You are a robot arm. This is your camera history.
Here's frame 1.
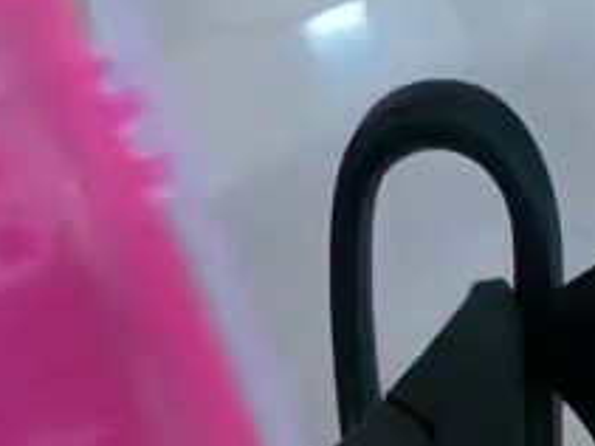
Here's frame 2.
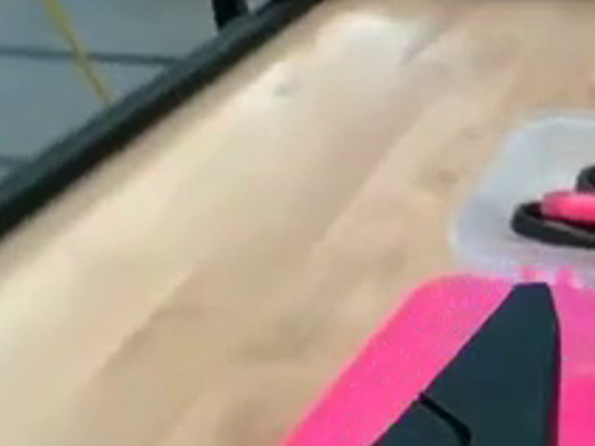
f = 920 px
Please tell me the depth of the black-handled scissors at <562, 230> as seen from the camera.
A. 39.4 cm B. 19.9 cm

A

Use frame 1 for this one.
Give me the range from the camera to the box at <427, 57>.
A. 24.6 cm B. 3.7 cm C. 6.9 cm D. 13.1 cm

A

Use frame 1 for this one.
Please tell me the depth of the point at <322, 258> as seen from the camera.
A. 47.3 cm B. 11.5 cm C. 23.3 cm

C

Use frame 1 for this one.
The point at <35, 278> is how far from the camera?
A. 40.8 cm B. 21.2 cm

B

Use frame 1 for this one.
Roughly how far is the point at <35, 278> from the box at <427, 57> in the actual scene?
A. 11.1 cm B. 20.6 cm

A

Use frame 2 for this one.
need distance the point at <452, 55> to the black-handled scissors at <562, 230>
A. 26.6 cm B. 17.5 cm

A

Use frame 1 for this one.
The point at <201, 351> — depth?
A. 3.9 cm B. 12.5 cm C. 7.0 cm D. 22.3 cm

D

